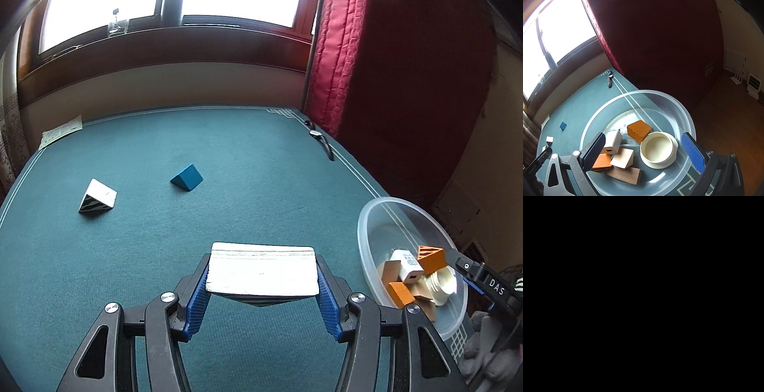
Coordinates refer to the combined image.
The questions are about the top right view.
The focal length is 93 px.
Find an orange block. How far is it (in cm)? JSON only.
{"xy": [639, 130], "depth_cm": 14.6}
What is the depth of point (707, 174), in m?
0.039
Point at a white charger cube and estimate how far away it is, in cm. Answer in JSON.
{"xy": [613, 142], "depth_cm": 14.0}
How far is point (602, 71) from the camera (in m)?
0.589
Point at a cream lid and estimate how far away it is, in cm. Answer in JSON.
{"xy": [658, 150], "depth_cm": 13.3}
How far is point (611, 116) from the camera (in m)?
0.230
